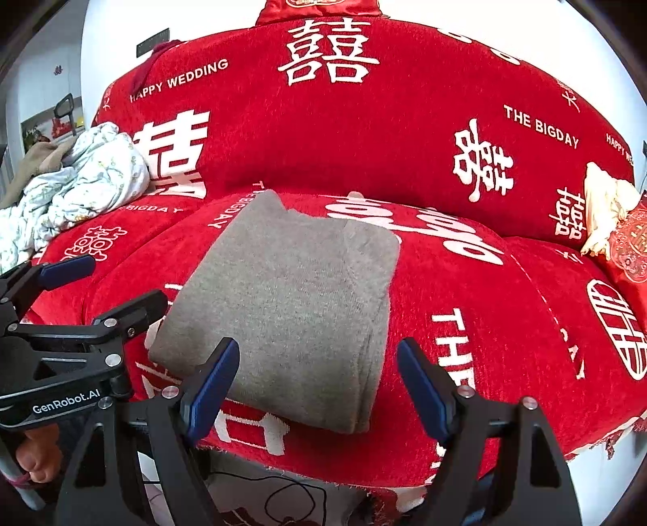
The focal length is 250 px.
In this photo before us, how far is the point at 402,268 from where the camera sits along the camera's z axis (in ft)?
1.037

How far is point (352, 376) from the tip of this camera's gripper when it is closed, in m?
0.055

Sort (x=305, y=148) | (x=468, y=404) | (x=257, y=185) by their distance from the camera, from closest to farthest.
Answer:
(x=468, y=404), (x=305, y=148), (x=257, y=185)

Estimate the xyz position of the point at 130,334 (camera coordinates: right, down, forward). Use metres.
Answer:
(-0.091, 0.029, 0.094)

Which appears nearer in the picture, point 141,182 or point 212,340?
point 212,340

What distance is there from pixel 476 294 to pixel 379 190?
0.358 m

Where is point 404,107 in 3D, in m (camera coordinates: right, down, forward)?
(0.203, -0.386, 0.453)

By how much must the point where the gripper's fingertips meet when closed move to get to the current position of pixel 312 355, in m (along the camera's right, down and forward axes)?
(-0.005, 0.023, 0.050)

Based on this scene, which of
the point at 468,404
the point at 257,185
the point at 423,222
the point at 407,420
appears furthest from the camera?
the point at 257,185

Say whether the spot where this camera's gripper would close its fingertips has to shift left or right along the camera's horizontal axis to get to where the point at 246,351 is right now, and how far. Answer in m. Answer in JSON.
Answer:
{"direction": "left", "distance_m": 0.058}

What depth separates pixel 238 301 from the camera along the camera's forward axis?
0.206 m

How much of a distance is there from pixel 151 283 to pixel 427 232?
1.523 ft

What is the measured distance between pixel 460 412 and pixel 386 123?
1.875 ft

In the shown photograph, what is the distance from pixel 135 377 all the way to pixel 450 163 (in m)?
0.699

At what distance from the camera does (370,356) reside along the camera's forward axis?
0.177 meters

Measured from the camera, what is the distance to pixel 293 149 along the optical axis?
52.8 cm

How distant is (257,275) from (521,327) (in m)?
0.321

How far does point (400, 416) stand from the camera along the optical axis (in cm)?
18.2

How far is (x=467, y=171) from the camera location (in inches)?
18.24

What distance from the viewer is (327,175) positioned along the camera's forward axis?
552mm

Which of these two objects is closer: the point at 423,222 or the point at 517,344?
the point at 517,344

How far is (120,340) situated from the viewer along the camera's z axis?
0.266ft

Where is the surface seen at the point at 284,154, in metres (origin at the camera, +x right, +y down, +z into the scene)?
(-0.076, -0.286, 0.537)

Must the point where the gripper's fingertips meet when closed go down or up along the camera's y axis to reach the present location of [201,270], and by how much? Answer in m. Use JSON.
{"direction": "up", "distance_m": 0.042}

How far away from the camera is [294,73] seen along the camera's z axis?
470mm

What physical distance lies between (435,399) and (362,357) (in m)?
0.104

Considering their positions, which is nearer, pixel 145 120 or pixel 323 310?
pixel 323 310
